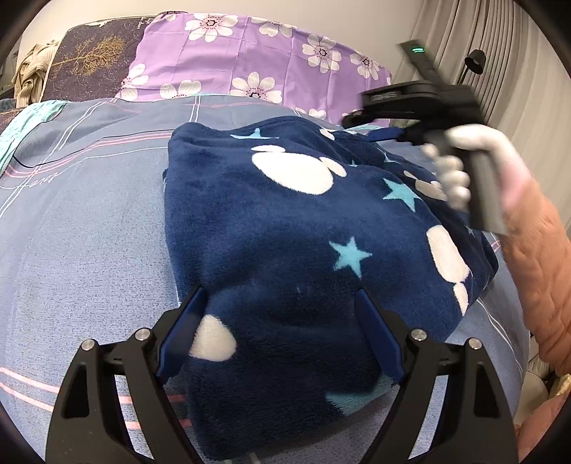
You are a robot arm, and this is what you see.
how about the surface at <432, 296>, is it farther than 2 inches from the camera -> Yes
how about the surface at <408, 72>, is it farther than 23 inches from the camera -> Yes
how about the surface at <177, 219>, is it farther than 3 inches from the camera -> Yes
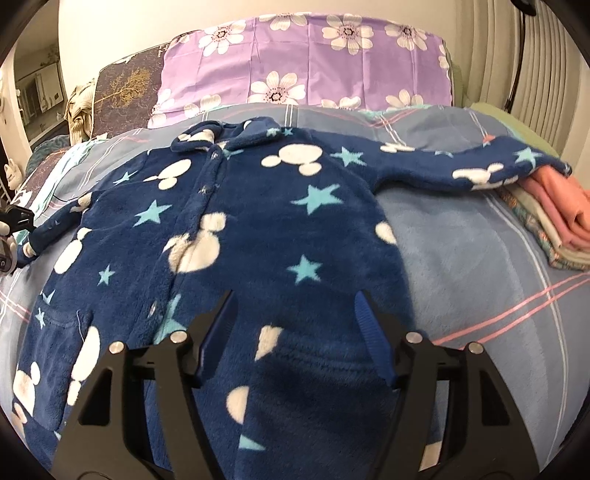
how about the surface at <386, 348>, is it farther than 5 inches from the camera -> No
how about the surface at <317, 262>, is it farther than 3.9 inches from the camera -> Yes
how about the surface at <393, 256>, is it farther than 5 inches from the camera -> Yes
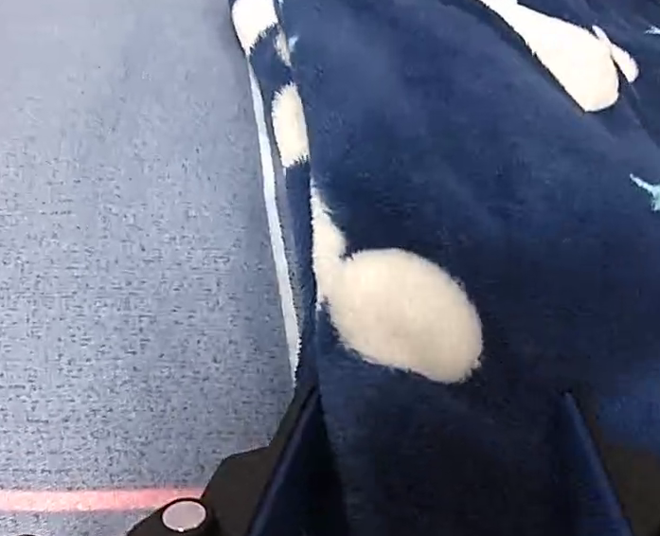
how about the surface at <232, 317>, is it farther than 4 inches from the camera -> Yes
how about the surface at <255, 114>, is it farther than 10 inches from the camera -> No
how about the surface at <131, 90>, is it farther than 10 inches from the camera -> No
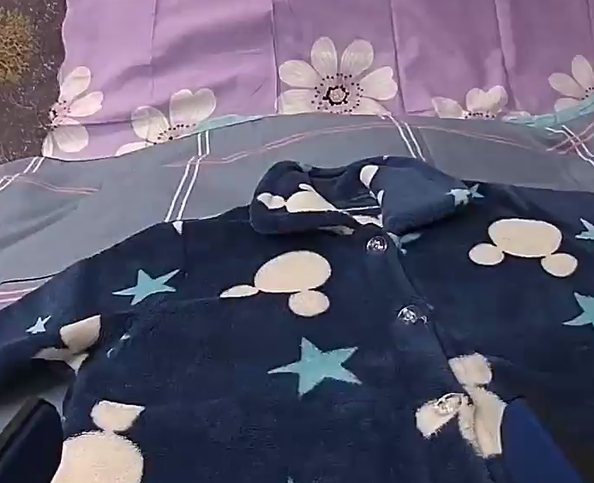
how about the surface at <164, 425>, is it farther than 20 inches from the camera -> No
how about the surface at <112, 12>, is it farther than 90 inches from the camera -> No
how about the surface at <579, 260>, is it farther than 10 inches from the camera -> Yes
